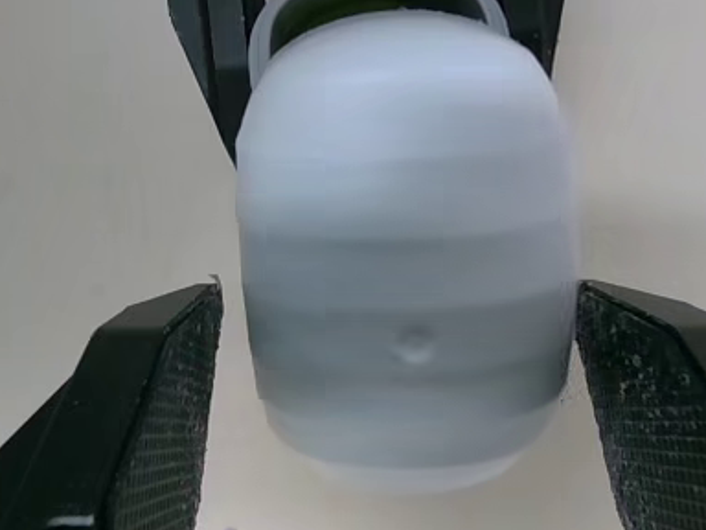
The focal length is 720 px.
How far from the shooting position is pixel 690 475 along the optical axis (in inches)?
2.80

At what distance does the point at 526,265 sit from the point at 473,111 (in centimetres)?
2.0

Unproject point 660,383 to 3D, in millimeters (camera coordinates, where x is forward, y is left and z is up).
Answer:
(77, -33, -13)

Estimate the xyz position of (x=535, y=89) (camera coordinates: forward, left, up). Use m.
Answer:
(0.091, -0.023, 0.022)

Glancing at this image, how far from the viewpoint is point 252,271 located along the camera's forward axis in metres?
0.092

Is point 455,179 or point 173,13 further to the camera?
point 173,13

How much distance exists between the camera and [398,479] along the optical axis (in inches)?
3.64

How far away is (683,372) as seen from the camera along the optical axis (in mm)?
72

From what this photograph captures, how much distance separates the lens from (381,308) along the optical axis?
3.40 inches

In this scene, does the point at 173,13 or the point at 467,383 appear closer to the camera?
the point at 467,383

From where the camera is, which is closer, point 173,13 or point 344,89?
point 344,89

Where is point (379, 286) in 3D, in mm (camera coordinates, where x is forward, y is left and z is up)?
(86, -3, -2)

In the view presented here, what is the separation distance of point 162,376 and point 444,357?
3.3 centimetres

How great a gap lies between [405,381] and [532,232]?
24mm

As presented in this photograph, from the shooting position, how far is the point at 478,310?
0.086m

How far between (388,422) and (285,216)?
0.093ft

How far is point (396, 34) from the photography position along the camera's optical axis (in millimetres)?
89

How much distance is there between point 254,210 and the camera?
9.0 centimetres

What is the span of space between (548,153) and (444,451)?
3.9 centimetres

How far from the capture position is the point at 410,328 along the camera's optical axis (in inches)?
3.40

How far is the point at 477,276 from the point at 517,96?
0.023 meters
